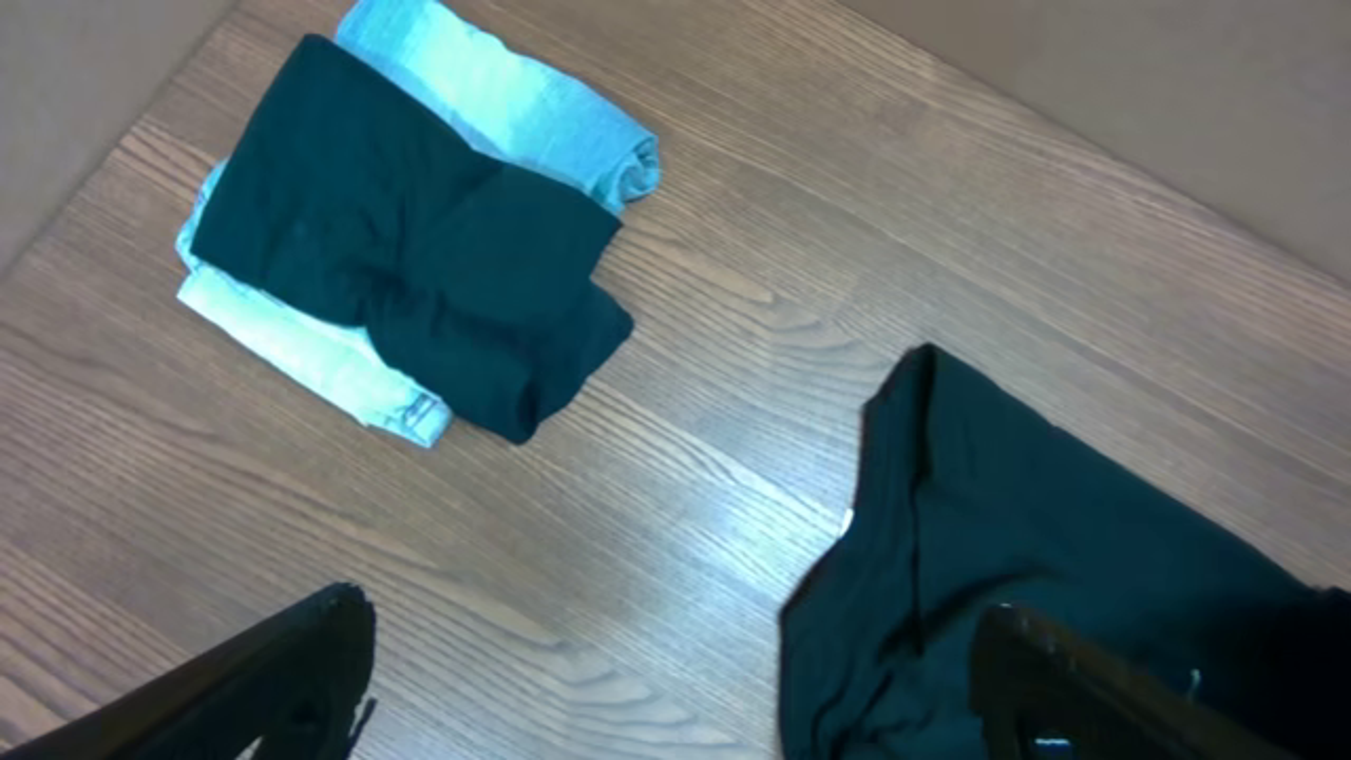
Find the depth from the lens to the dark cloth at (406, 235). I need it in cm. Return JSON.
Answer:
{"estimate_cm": 44}
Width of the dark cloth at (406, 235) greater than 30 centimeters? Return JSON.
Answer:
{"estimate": false}
